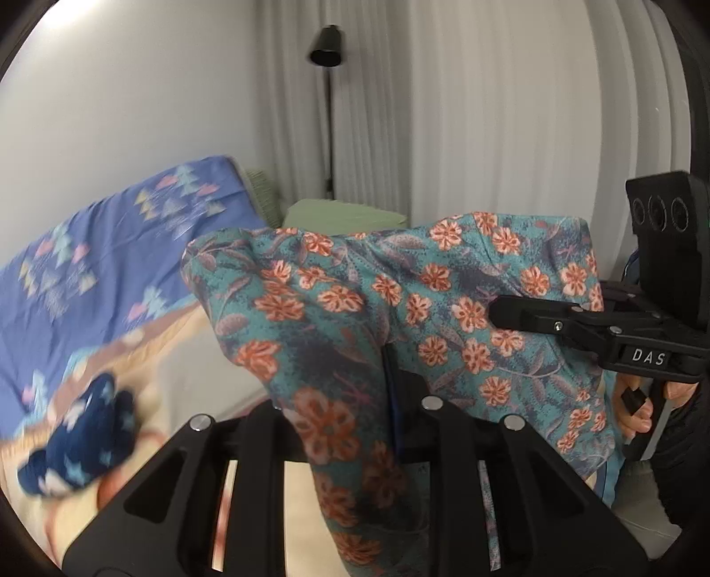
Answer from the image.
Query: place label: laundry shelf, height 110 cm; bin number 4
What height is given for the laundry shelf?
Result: 110 cm
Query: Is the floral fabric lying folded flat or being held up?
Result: The floral fabric is being held up, with part of it hanging down.
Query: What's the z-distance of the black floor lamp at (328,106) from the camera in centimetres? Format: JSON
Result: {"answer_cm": 100.4}
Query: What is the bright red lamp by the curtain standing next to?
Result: The lamp by the curtain is black, not red, and it stands near something green.
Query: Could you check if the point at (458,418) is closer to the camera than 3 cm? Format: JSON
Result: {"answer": false}
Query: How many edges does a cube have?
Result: A cube has twelve edges.
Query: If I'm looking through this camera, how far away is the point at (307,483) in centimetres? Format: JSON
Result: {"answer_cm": 23.8}
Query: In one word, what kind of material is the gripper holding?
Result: Fabric
